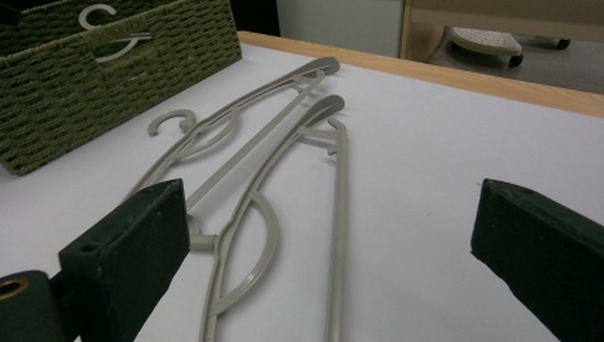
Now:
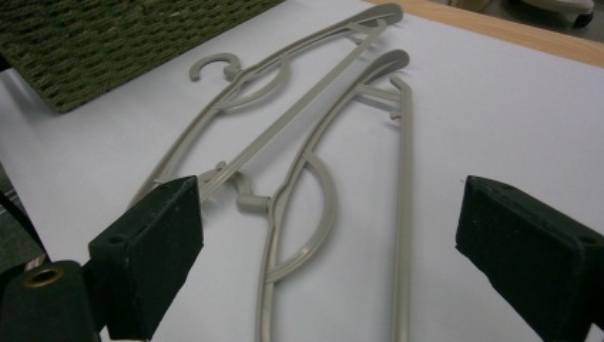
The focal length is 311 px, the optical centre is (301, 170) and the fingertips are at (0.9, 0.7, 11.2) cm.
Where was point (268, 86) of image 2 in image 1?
[220, 134]
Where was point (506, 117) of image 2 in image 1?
[433, 146]
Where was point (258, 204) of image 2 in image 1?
[205, 242]
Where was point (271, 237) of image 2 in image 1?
[216, 271]
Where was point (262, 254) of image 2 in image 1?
[207, 289]
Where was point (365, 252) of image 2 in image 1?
[305, 278]
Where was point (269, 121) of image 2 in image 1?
[220, 164]
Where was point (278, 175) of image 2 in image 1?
[225, 215]
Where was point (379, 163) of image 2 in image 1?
[319, 195]
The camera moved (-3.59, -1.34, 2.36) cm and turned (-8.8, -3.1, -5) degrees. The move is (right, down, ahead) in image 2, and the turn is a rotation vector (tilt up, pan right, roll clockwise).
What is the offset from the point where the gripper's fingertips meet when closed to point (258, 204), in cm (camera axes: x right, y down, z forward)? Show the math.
In image 1: (205, 242)
Lens distortion: small
With the camera's turn undone = (205, 242) rotated by (8.8, 3.1, 5) degrees = (221, 185)
Disparity in x = 221 - 258 = -37 px
Pixels from centre = 221 - 301 = -80 px
Depth = (focal length * move right - pixels from centre * move ahead) / disparity = (311 * (-3.59) - (-80) * 2.36) / (-37) = (-1116.49 - (-188.8)) / (-37) = -927.69 / (-37) = 25.1 cm
Right of the camera = (x - centre x) * depth / focal length = (258 - 301) * 25.1 / 311 = -3.5 cm
Down from the camera = (y - centre y) * depth / focal length = (204 - 170) * 25.1 / 311 = 2.7 cm
Offset = (right, down, depth) - fingertips = (-3.5, 2.7, 25.1) - (0.9, 0.7, 11.2) = (-4.4, 2.0, 13.9) cm
Between the fingers? no
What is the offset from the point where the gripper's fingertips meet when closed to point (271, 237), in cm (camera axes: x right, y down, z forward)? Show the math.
In image 1: (216, 271)
Lens distortion: small
With the camera's turn undone = (216, 271) rotated by (8.8, 3.1, 5) degrees = (230, 213)
Disparity in x = 230 - 271 = -41 px
Pixels from centre = 230 - 301 = -71 px
Depth = (focal length * move right - pixels from centre * move ahead) / disparity = (311 * (-3.59) - (-71) * 2.36) / (-41) = (-1116.49 - (-167.56)) / (-41) = -948.93 / (-41) = 23.1 cm
Right of the camera = (x - centre x) * depth / focal length = (271 - 301) * 23.1 / 311 = -2.2 cm
Down from the camera = (y - centre y) * depth / focal length = (237 - 170) * 23.1 / 311 = 5.0 cm
Offset = (right, down, depth) - fingertips = (-2.2, 5.0, 23.1) - (0.9, 0.7, 11.2) = (-3.1, 4.3, 11.9) cm
Between the fingers? no
